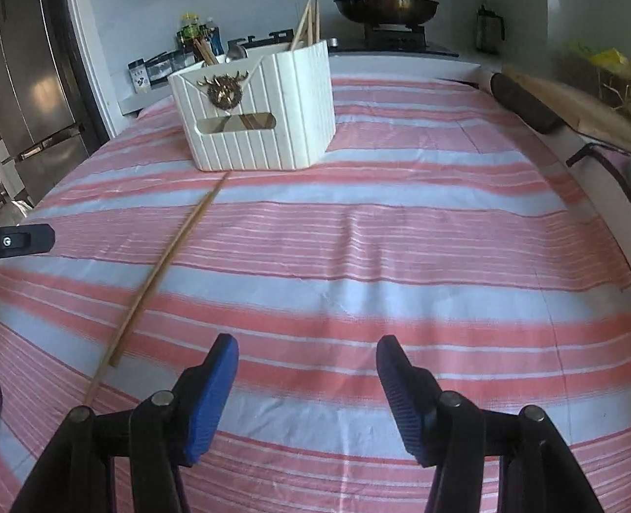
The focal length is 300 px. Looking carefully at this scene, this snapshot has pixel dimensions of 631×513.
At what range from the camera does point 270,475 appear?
11.3 centimetres

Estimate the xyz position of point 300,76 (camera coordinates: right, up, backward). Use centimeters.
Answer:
(-1.2, 16.5, -24.0)

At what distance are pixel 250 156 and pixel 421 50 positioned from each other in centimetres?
64.3

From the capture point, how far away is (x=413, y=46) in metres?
0.664

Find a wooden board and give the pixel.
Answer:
(595,117)

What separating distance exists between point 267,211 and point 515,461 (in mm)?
243

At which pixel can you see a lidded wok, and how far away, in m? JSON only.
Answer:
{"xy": [383, 9], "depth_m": 0.598}

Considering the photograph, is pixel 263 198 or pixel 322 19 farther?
pixel 322 19

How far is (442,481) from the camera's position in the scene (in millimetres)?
46

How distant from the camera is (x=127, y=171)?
0.384m

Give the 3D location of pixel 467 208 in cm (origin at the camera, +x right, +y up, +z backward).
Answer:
(12.9, 4.0, -23.1)

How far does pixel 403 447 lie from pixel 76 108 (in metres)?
1.172

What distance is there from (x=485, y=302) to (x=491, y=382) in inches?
2.11

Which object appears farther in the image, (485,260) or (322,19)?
(322,19)

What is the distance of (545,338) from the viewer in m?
0.140

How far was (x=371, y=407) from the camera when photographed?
0.440 ft

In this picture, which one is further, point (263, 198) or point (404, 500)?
point (263, 198)

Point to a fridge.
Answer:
(31, 81)

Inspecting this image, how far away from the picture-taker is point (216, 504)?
0.101 meters

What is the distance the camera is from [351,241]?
0.219m
